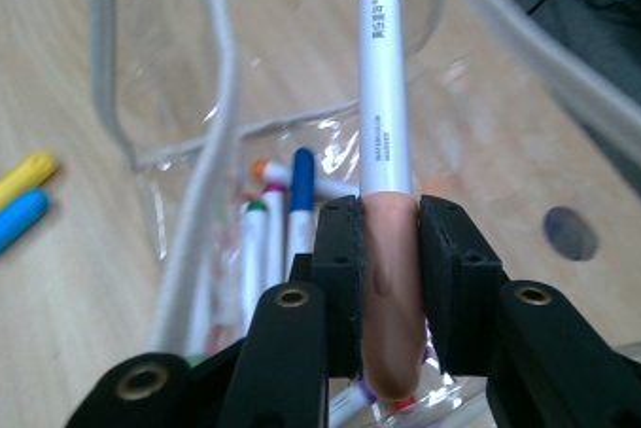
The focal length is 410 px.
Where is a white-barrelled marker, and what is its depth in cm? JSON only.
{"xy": [384, 127], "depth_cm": 11.3}
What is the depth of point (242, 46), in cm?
35.0
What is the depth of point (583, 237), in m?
0.334
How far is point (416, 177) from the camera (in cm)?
32.8
